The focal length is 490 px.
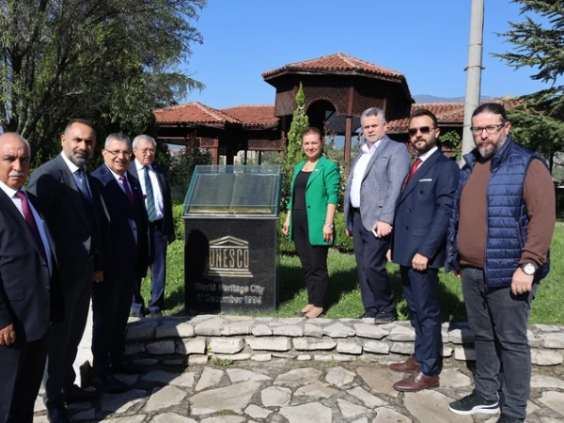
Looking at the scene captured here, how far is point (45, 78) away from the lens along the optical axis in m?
11.1

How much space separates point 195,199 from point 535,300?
3.77m

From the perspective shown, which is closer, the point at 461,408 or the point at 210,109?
the point at 461,408

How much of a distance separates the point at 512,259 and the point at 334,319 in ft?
5.80

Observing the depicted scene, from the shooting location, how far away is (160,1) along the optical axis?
11.4 m

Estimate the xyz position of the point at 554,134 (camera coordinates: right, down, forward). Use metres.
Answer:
(8.04, -2.27, 15.19)

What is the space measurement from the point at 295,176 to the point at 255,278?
1053 mm

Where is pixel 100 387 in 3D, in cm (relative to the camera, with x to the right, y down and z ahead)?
(-124, 120, 331)

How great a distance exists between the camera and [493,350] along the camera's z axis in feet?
10.4

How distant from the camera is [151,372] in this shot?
12.1 ft

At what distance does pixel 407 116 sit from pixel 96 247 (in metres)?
16.7

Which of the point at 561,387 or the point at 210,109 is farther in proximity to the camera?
the point at 210,109

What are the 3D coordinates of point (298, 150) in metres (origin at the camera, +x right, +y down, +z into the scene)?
(0.32, -1.20, 9.82)

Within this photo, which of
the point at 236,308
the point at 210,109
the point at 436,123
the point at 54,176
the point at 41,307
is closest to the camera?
the point at 41,307

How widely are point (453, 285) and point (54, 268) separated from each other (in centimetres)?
485

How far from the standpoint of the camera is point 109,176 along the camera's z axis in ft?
11.5

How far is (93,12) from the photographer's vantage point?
1063 cm

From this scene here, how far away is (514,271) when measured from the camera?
9.18 ft

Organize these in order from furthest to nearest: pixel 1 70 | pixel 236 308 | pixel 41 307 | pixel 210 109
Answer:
1. pixel 210 109
2. pixel 1 70
3. pixel 236 308
4. pixel 41 307

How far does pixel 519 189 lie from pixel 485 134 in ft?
1.18

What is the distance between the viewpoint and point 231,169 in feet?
17.0

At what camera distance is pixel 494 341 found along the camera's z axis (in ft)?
10.3

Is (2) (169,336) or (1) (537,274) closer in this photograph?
(1) (537,274)
